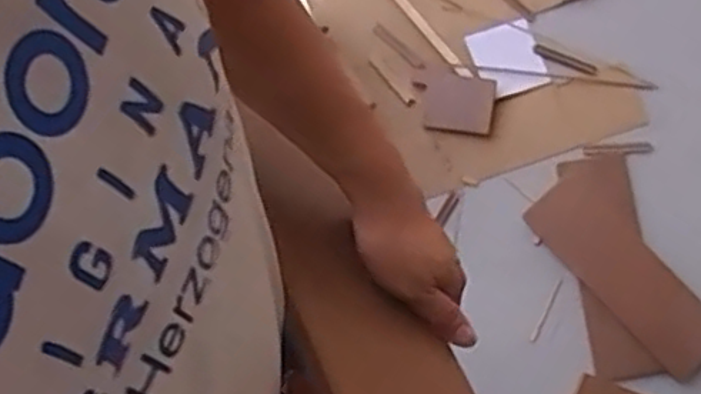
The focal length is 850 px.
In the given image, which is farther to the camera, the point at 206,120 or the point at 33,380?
the point at 206,120

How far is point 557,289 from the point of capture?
148.2 centimetres

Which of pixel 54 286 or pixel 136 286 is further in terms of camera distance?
pixel 136 286

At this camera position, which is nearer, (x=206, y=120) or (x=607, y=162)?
(x=206, y=120)

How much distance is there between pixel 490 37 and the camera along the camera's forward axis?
1639 mm

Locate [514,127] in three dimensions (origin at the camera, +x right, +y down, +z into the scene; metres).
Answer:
(0.311, -0.131, 1.587)

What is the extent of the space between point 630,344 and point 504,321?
0.22 m

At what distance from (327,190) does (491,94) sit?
101.9cm

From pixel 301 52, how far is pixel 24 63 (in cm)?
31.0

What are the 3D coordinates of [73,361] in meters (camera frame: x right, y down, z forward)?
(-0.084, 0.051, 0.279)

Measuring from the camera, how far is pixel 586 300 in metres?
1.46

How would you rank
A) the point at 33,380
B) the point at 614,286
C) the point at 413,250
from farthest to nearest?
the point at 614,286
the point at 413,250
the point at 33,380

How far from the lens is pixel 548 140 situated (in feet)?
5.13

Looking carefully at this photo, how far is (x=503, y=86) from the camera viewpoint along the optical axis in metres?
1.61

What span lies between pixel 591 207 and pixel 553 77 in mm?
267

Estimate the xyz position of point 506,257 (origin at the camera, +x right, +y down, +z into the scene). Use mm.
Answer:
(282, 110, 1519)

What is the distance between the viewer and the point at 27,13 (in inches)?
10.39

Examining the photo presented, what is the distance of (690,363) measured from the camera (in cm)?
137.2

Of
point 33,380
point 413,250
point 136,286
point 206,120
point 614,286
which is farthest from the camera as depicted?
point 614,286

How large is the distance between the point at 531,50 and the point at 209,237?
1357mm

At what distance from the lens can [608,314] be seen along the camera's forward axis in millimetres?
1439

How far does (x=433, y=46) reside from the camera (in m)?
1.65

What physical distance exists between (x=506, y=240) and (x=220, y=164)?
1.21m
